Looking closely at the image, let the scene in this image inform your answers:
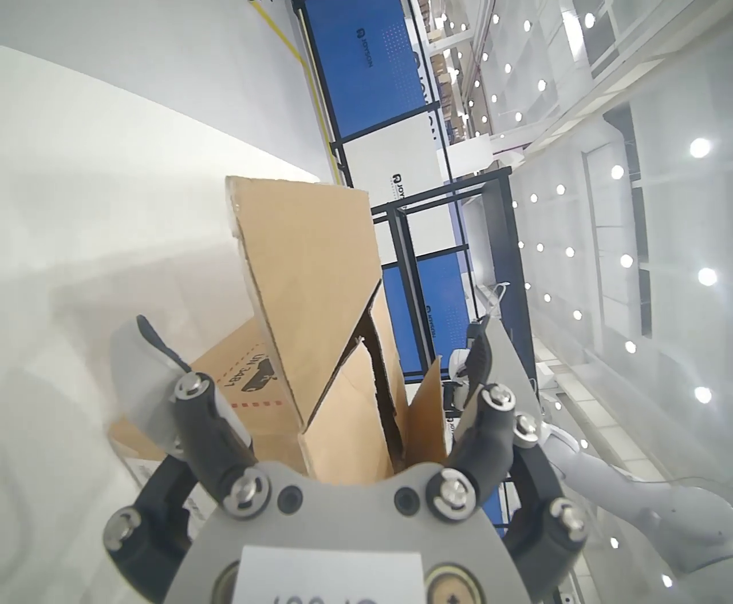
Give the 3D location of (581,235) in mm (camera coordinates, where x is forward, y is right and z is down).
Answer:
(4614, 4053, -1244)

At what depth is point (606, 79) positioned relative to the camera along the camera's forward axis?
323.8 centimetres

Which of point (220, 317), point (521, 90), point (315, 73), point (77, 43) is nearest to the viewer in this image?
point (220, 317)

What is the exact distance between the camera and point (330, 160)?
8.986 ft

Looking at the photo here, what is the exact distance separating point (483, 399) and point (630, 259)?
19.024 ft

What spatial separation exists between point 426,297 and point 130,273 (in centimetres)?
294.0

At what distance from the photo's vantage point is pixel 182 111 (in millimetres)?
1111

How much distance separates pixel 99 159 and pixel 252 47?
2.224 meters

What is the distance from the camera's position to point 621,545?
135.68 inches

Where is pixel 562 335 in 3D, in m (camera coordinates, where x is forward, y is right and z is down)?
(5.275, 4.205, 0.566)

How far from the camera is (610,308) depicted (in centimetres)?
437.2

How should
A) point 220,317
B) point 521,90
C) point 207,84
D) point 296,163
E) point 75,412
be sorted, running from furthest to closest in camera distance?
point 521,90 → point 296,163 → point 207,84 → point 220,317 → point 75,412

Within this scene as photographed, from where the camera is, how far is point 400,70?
8.217 ft

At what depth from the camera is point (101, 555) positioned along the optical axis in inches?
6.24

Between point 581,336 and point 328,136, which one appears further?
point 581,336

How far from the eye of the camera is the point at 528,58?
13.275 feet

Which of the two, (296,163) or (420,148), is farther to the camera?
(420,148)

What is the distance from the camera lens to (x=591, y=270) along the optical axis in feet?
14.946

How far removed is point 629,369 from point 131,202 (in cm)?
626.1

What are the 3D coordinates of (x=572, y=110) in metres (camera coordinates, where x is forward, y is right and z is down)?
(3.802, 3.318, -2.933)

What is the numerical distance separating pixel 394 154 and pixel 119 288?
3.031 metres

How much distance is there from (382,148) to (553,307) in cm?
481.8

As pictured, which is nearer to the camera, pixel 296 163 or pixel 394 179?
pixel 296 163
